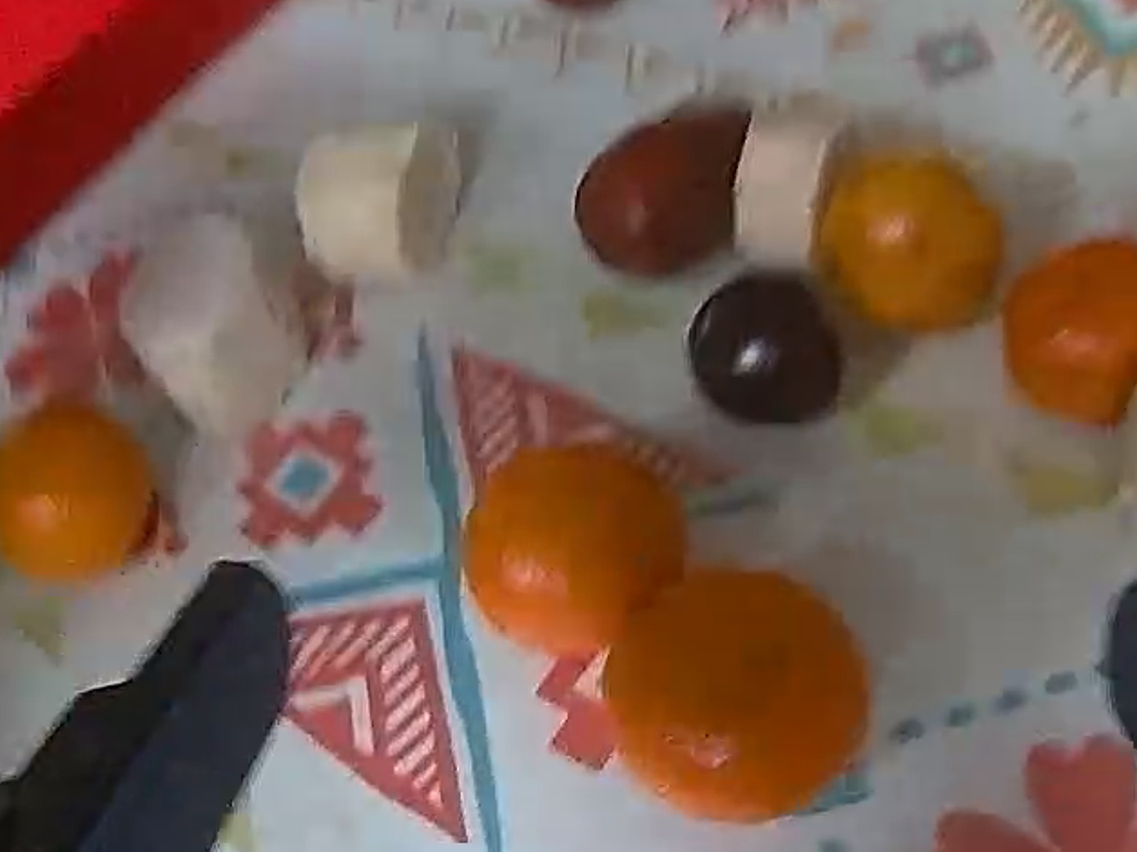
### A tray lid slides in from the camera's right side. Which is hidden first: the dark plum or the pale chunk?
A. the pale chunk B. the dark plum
B. the dark plum

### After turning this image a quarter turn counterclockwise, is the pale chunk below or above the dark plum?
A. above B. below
B. below

